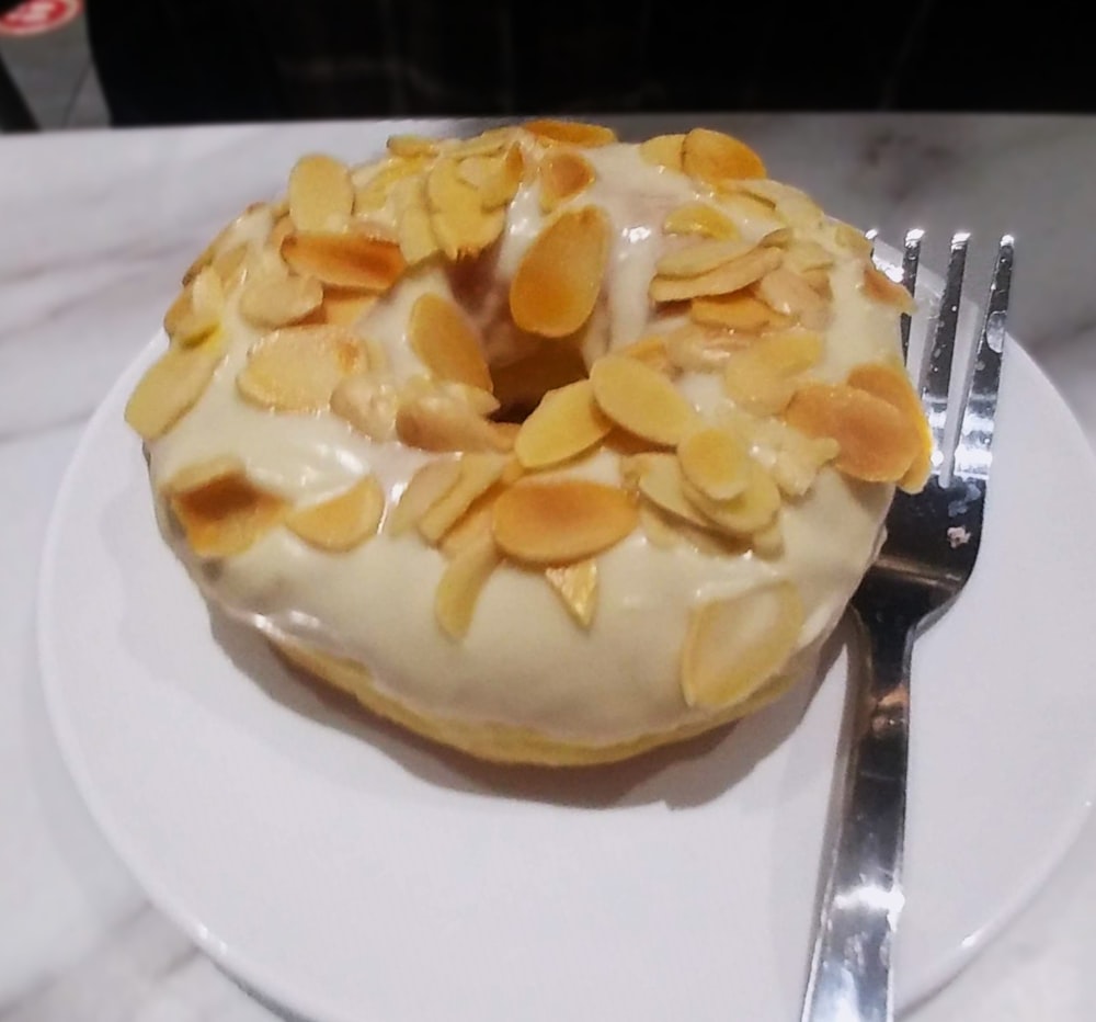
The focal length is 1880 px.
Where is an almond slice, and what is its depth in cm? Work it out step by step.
Pixel: (561, 520)
Endpoints: (492, 525), (636, 514)
Apparent span = √((636 - 492)² + (525 - 514)²) = 144 px
True span ≈ 1.6 cm
Distance from the camera = focal length · true span / apparent span = 1880 · 1.6 / 144 = 20.9 cm
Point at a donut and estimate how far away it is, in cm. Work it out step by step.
Pixel: (536, 432)
Endpoints: (130, 421), (925, 443)
Apparent span = √((925 - 130)² + (443 - 421)²) = 795 px
True span ≈ 9.3 cm
Distance from the camera = focal length · true span / apparent span = 1880 · 9.3 / 795 = 22.0 cm
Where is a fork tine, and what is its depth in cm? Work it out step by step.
Pixel: (985, 373)
Endpoints: (970, 476), (1007, 235)
Apparent span = √((1007 - 970)² + (476 - 235)²) = 244 px
True span ≈ 3.3 cm
Distance from the camera = focal length · true span / apparent span = 1880 · 3.3 / 244 = 25.4 cm
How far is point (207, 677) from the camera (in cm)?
23.5
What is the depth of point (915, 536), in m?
0.244
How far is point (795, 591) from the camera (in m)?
0.213
